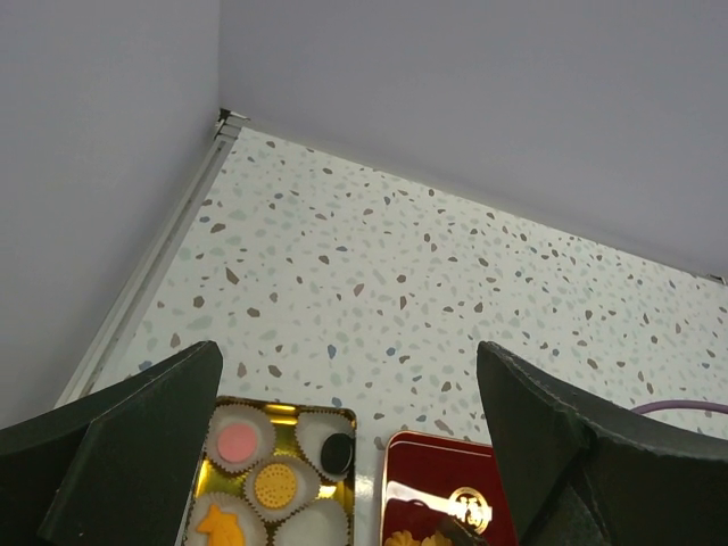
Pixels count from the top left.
distance from the glossy red tray at (438, 477) to the pink cookie at (236, 440): 0.261 m
breadth of the yellow cookie at (276, 486): 0.046 m
measured depth of the glossy red tray: 0.570 m
true width of the pink cookie at (236, 440): 0.044 m
